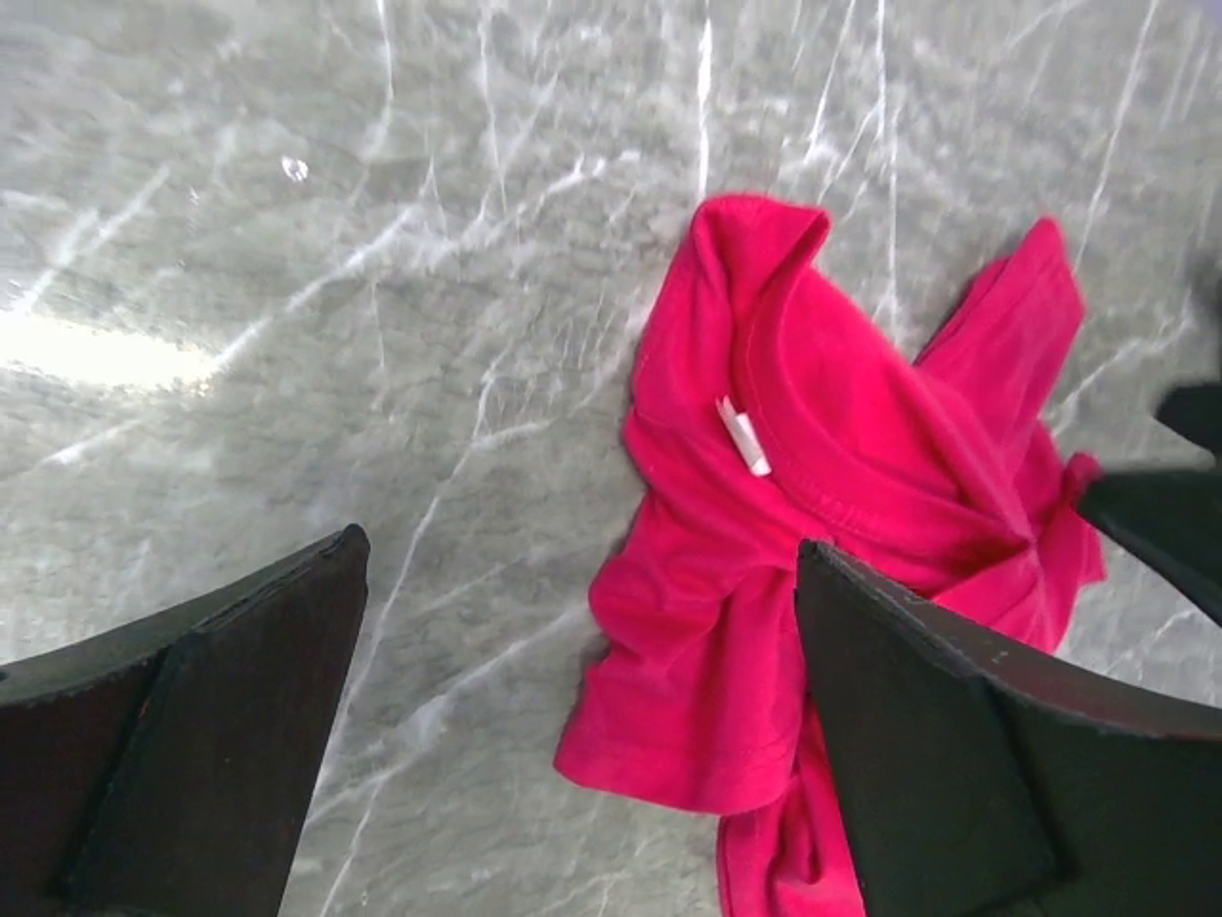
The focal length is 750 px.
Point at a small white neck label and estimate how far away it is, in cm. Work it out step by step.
Pixel: (736, 421)
Opposite edges: (724, 397), (765, 475)
Size in the image = √((765 − 724)² + (475 − 397)²) = 88 px
Real size ≈ 3.2 cm
Distance from the camera = focal length × real size ÷ size in the image = 750 × 3.2 ÷ 88 = 27.3 cm
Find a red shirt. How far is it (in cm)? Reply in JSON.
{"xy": [923, 467], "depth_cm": 28.6}
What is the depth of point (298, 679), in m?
0.118
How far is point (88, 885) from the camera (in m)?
0.073
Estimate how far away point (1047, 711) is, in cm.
6.5
